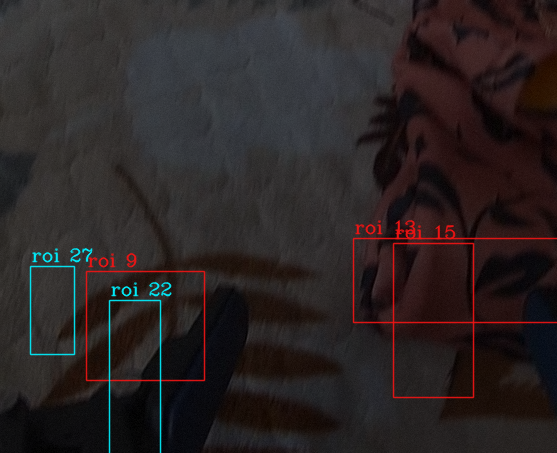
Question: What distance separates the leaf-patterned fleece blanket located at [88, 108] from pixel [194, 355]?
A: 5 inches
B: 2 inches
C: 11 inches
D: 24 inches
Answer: A

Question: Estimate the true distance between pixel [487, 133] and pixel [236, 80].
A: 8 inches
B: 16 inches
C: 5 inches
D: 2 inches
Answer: C

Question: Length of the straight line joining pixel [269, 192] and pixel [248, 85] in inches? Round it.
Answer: 2 inches

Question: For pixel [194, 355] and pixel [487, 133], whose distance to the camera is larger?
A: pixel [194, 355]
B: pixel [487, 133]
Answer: B

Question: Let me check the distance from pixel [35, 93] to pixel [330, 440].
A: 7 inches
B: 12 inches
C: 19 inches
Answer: A

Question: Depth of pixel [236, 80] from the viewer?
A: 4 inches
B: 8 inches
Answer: B

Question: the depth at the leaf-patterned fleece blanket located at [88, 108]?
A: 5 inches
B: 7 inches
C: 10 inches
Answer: B

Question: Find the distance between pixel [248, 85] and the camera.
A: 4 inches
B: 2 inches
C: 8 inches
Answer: C

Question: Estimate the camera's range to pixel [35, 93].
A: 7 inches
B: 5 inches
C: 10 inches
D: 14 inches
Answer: A

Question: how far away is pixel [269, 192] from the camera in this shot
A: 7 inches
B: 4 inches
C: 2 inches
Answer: A

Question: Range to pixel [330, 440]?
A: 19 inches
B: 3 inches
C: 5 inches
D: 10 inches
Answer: C

